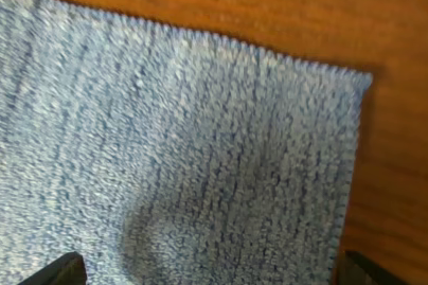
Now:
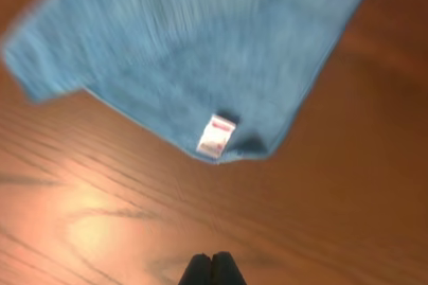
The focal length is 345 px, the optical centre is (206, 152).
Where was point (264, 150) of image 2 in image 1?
out of view
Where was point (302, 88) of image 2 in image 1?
out of view
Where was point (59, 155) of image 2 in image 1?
out of view
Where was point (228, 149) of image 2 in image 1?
out of view
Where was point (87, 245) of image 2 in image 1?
out of view
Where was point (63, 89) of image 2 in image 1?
out of view
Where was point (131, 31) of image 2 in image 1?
out of view
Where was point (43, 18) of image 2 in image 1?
out of view
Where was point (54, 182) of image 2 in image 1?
out of view
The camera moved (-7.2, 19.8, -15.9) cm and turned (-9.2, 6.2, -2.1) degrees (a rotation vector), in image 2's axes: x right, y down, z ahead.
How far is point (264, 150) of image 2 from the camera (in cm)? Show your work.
Same point in image 1: out of view, so can't triangulate
Depth by eye ≈ 29.1 cm
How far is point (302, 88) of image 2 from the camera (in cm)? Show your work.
Same point in image 1: out of view, so can't triangulate
Depth by eye ≈ 28.3 cm
